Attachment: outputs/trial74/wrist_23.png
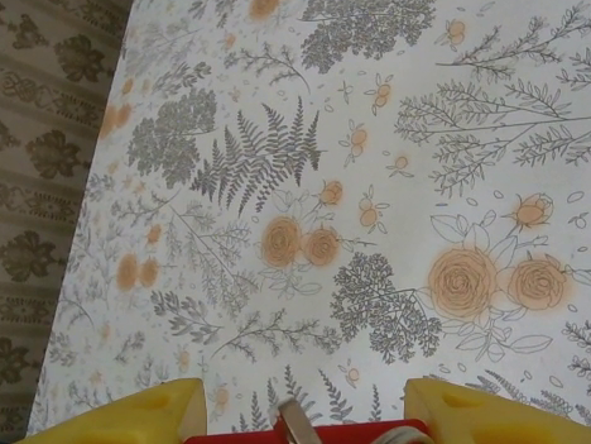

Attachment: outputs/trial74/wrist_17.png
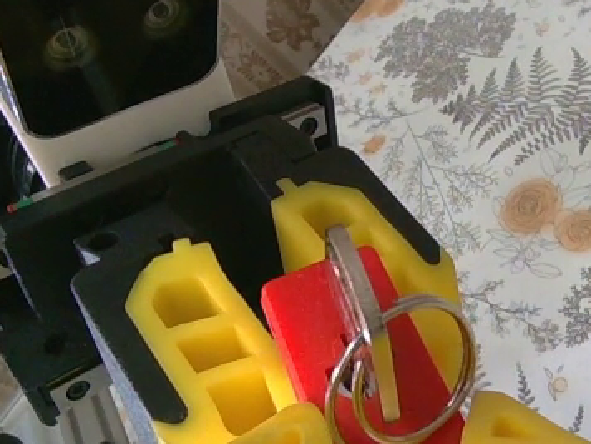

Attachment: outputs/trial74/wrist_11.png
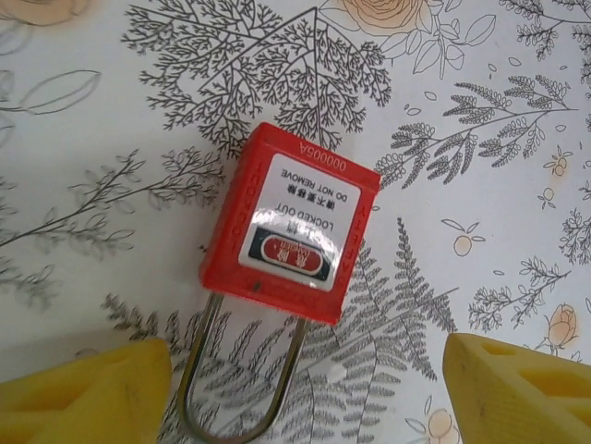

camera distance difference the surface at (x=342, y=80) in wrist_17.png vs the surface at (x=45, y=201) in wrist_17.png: 477 mm
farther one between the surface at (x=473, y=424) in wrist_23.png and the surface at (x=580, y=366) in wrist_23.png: The surface at (x=580, y=366) in wrist_23.png
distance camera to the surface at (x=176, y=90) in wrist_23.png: 533 mm
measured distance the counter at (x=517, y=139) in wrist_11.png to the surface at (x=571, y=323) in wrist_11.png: 85 mm
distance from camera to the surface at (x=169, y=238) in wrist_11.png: 103 mm
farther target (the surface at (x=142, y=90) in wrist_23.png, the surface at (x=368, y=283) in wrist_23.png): The surface at (x=142, y=90) in wrist_23.png
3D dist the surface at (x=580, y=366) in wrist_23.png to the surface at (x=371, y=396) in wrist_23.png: 120 mm
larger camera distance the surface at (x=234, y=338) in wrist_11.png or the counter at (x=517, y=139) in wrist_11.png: The counter at (x=517, y=139) in wrist_11.png
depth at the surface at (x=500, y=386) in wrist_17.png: 342 mm
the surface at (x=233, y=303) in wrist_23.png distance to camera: 401 mm
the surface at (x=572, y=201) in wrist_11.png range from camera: 159 mm
